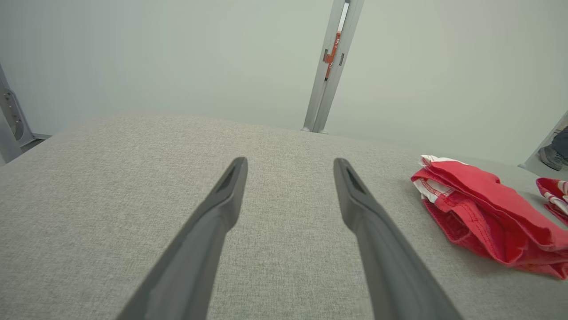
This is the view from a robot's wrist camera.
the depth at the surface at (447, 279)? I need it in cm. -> 21.0
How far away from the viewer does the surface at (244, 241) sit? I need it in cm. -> 20.8
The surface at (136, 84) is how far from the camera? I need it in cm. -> 67.4
